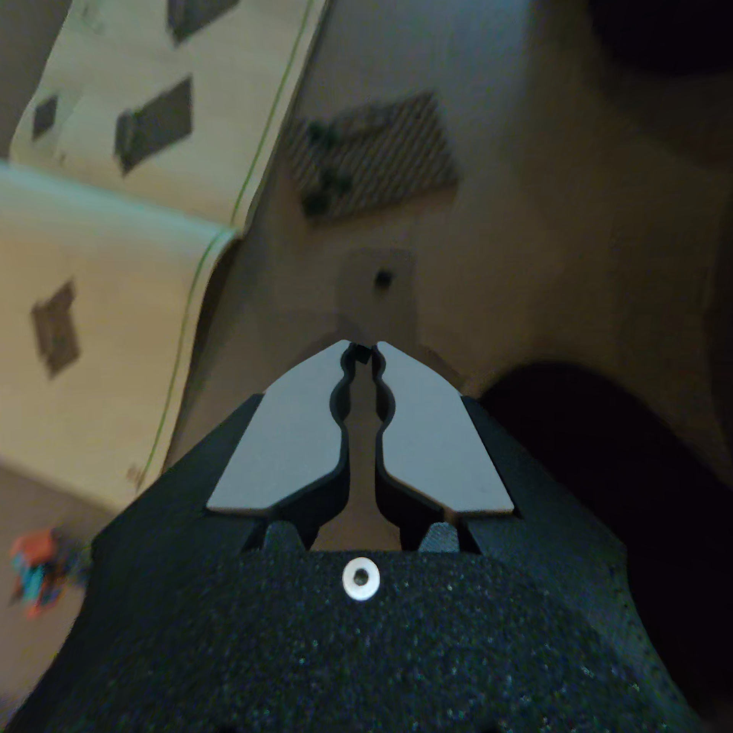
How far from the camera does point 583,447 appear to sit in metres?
0.163

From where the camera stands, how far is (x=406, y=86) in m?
0.196

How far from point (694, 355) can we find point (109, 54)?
419mm

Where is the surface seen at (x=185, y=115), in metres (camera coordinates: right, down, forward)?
(-0.120, -0.167, 0.204)

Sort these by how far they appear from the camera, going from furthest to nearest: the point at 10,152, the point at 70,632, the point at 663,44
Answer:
the point at 10,152 → the point at 663,44 → the point at 70,632

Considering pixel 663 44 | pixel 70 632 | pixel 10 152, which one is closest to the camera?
pixel 70 632

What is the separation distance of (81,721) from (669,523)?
0.740ft

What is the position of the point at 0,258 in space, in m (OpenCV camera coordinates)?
(-0.225, -0.067, 0.189)

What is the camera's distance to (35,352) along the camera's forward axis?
0.650 ft

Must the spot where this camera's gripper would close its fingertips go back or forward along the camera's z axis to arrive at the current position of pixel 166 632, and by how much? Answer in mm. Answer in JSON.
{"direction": "back", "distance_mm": 101}

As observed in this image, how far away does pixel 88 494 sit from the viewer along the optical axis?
198 mm

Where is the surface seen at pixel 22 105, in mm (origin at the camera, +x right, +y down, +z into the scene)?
(-244, -185, 218)

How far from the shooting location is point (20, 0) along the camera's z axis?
8.75 inches

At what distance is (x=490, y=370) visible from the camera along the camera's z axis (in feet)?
0.604

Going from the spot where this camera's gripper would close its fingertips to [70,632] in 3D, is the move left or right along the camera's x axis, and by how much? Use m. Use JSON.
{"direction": "left", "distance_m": 0.043}

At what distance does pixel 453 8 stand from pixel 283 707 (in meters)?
0.318

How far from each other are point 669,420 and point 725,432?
0.029 metres

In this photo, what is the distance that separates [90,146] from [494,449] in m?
0.306

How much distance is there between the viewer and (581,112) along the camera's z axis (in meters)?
0.186

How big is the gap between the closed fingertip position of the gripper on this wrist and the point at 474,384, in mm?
80

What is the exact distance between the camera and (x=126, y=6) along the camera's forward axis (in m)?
0.212

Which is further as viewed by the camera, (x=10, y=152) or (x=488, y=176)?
(x=10, y=152)

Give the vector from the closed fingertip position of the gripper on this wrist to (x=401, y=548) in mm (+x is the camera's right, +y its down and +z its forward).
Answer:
(22, 117, 39)

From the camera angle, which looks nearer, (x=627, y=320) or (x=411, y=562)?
(x=411, y=562)

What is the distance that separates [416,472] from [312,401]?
37 millimetres

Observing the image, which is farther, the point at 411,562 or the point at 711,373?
the point at 711,373

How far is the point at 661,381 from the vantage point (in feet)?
0.575
